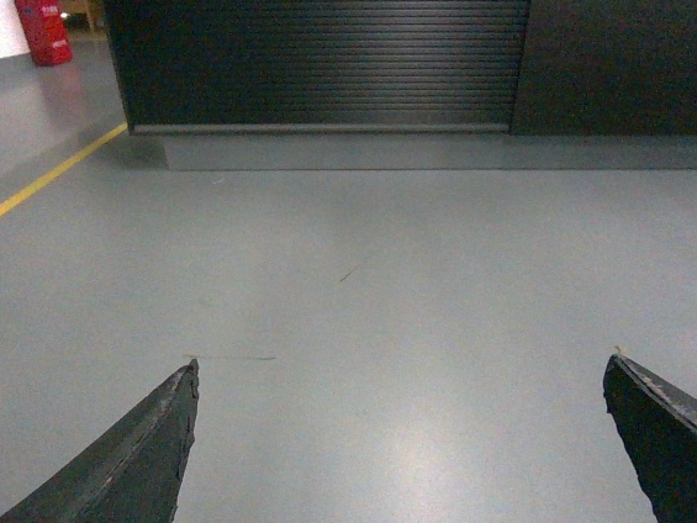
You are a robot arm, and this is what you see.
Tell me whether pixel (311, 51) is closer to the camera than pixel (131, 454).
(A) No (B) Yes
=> A
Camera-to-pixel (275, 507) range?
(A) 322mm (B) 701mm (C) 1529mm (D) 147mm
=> B
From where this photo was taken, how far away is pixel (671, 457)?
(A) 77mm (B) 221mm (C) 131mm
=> A
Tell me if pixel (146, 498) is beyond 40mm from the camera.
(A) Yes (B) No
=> A
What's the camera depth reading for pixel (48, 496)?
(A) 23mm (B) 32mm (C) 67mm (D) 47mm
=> C
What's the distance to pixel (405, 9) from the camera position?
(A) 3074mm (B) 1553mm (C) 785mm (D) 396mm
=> B
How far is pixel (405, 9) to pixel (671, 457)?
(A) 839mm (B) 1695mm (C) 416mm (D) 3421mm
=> B
